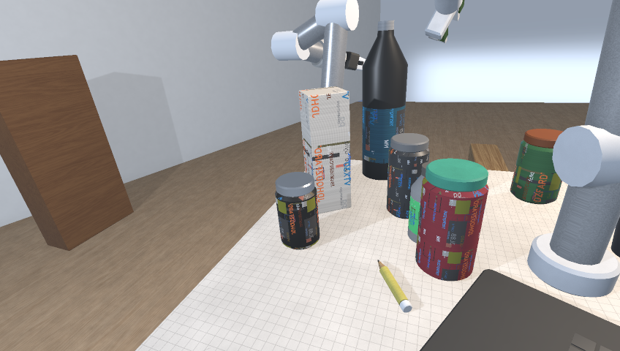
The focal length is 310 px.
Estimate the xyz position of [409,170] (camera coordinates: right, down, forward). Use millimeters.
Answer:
(155, -9, 479)

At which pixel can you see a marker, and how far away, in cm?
[395, 288], 37.0 cm

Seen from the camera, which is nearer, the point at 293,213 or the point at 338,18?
the point at 293,213

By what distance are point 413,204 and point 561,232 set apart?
0.559 feet

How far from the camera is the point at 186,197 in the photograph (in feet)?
7.520

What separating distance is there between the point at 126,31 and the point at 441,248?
2.836m

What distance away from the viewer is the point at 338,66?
23.10 inches

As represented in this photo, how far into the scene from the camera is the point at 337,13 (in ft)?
1.823

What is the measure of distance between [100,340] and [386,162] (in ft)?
4.365

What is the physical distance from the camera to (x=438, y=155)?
2.697 metres

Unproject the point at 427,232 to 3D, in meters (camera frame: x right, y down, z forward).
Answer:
(0.144, 0.071, 0.376)

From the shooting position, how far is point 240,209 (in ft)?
6.810

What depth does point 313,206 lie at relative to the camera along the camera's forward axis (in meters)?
0.443

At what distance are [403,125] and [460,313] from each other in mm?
394

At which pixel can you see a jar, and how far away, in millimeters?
(537, 168), 510 millimeters

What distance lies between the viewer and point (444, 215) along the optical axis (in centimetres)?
34.9

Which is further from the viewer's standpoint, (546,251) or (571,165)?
(546,251)

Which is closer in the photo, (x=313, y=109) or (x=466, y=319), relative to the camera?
(x=466, y=319)

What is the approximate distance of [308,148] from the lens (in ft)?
1.730
